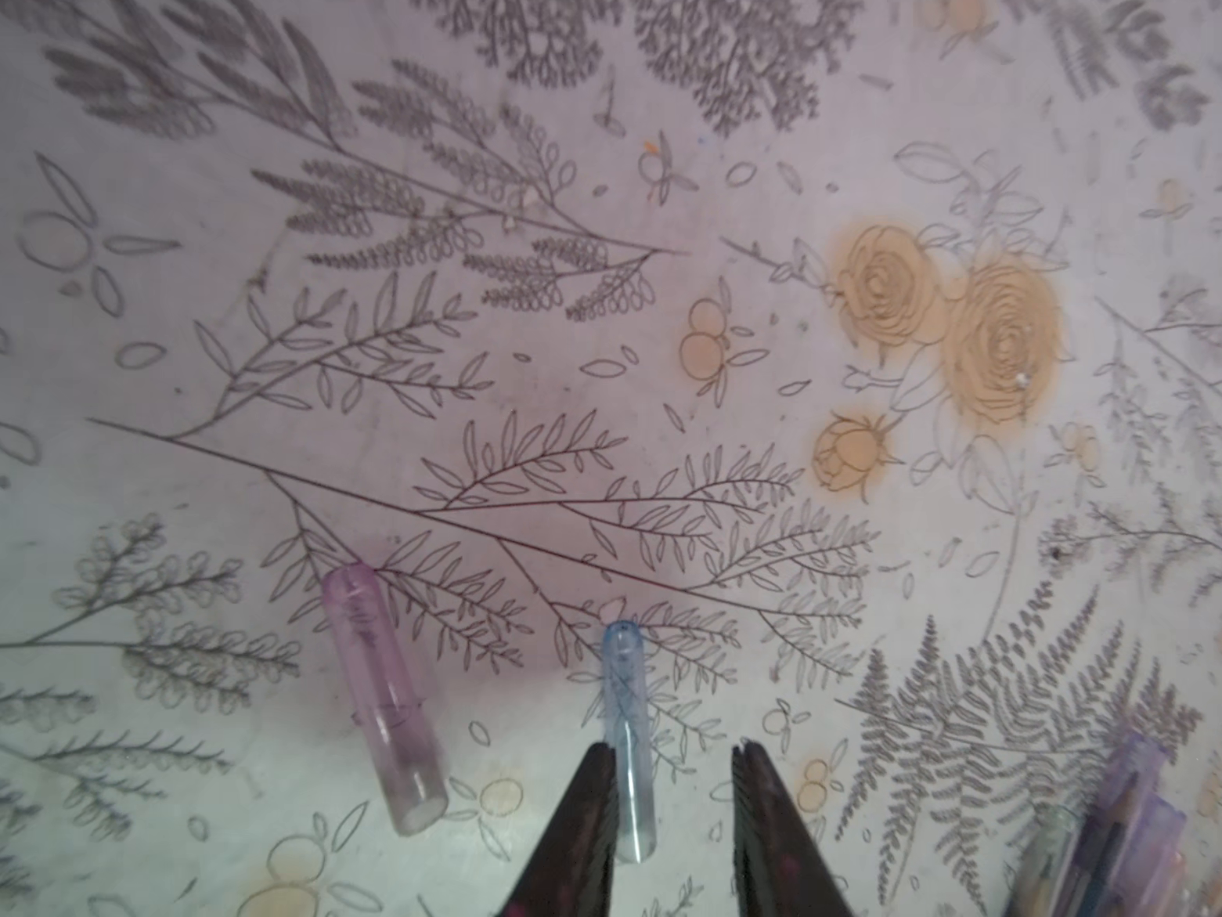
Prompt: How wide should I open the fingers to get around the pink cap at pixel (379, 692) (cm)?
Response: 1.1

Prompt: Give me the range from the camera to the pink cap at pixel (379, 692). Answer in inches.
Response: 3.8

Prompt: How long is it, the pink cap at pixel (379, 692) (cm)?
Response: 5.3

